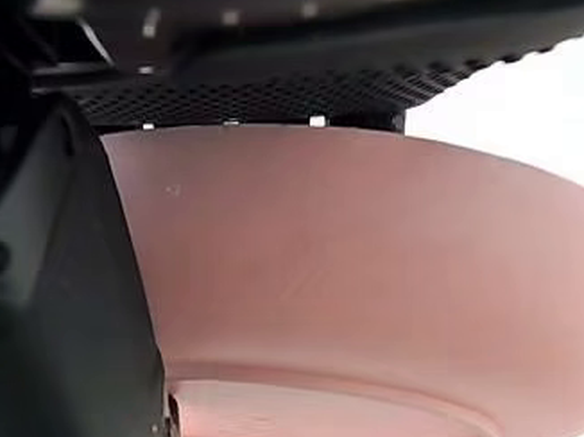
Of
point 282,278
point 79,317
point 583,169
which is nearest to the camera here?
point 79,317

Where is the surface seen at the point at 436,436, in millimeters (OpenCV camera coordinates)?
(34, 51, 127)

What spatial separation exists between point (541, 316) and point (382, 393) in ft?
0.086

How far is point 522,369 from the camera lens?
87 mm

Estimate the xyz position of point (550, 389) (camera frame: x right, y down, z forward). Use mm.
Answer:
(42, 28, 90)

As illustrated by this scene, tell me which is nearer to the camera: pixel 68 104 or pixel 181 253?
pixel 68 104

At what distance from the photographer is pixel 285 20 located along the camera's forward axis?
5.3 cm

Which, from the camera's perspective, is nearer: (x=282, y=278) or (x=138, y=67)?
(x=138, y=67)

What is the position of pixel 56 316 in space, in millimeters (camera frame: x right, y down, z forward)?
(-22, 9, 48)

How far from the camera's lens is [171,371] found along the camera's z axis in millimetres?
83

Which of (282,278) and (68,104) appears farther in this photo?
(282,278)

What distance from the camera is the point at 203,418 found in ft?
0.449

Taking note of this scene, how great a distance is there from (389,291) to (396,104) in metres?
0.029

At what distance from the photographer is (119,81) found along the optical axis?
0.060 metres

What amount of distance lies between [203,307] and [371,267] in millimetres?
25

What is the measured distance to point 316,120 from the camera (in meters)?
0.091

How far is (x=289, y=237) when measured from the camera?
0.079 m

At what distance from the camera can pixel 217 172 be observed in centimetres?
8.1

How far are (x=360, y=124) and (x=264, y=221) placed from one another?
26 millimetres

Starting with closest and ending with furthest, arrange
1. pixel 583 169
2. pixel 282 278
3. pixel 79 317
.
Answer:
pixel 79 317 → pixel 282 278 → pixel 583 169

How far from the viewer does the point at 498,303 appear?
8.3cm
